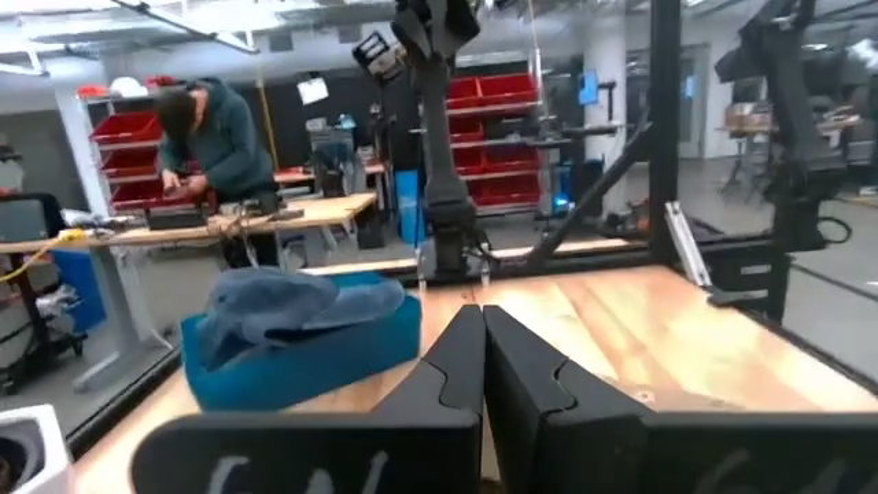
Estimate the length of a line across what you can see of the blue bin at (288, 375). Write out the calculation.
True size ≈ 25.4 cm
Edges: (184, 367), (418, 346)
Apparent size = √((418 - 184)² + (367 - 346)²) = 235 px
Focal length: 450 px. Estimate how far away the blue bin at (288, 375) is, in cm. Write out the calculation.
Depth = focal length × true size / apparent size = 450 × 25.4 / 235 = 48.6 cm
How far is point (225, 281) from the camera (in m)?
0.46
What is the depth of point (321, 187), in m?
2.81
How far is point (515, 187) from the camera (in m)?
4.69
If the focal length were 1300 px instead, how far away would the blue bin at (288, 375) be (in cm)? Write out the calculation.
Depth = focal length × true size / apparent size = 1300 × 25.4 / 235 = 140.5 cm
